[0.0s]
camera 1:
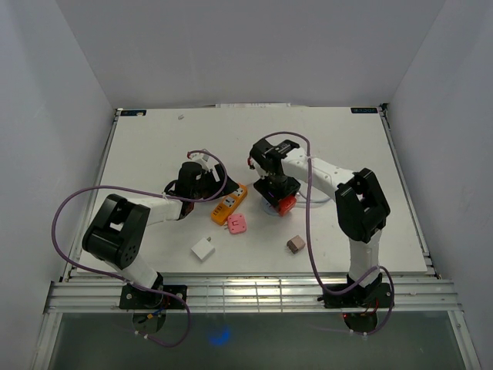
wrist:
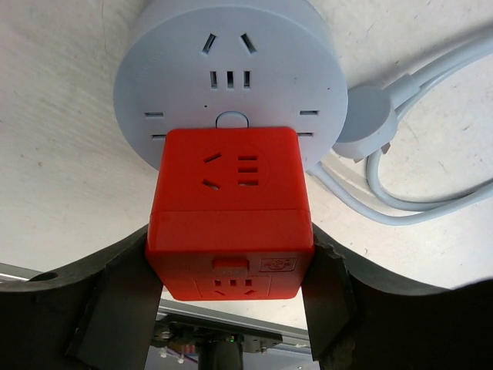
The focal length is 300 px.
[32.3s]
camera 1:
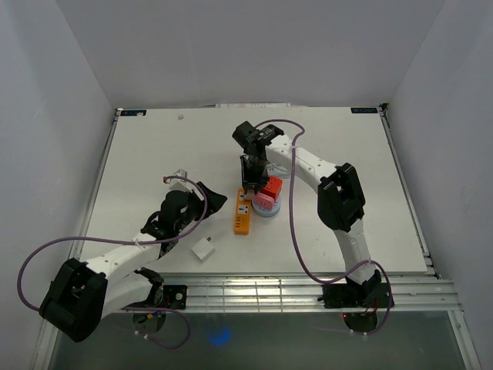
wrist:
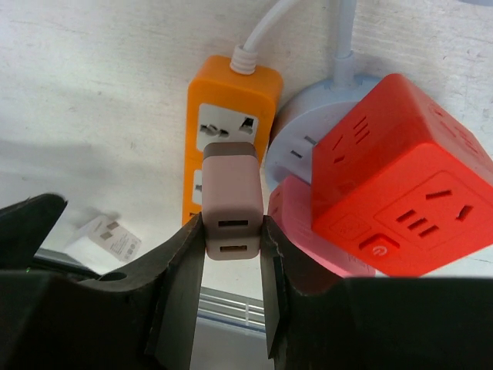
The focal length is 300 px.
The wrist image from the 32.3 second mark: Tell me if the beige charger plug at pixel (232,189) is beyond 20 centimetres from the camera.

No.

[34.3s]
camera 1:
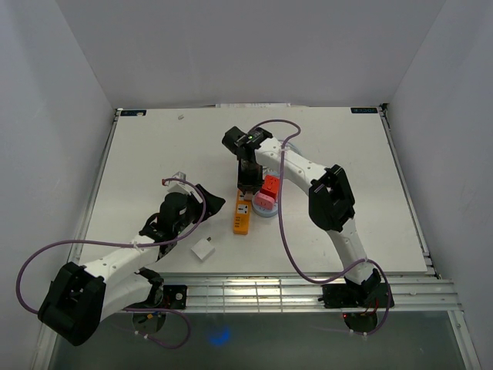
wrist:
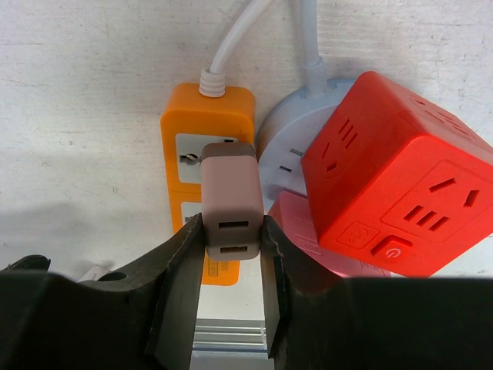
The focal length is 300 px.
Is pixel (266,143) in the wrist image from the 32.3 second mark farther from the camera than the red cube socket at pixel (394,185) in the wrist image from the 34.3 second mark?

Yes.

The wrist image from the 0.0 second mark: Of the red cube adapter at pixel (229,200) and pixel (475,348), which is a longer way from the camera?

The red cube adapter at pixel (229,200).

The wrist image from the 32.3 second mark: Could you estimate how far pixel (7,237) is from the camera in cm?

Approx. 19.2 centimetres.

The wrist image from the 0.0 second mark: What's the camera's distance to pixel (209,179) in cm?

Approx. 11.6 centimetres.

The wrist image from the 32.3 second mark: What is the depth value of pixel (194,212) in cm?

Approx. 22.7 centimetres.

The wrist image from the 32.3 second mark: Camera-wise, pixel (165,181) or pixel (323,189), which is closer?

Pixel (323,189).

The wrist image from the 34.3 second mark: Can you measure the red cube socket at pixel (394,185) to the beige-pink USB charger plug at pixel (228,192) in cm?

Approx. 6.3 centimetres.

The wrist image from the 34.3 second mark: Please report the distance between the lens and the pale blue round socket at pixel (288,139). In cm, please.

Approx. 16.0 centimetres.

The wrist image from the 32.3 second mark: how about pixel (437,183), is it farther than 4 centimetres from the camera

Yes.

